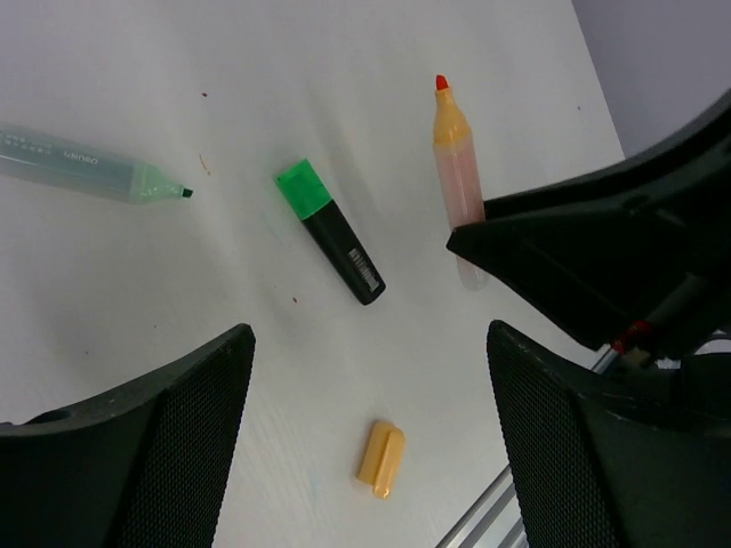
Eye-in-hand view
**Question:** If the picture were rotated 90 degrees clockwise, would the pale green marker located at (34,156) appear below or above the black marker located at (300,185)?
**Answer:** Above.

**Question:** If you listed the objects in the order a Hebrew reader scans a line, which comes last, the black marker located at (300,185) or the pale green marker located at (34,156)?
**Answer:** The pale green marker.

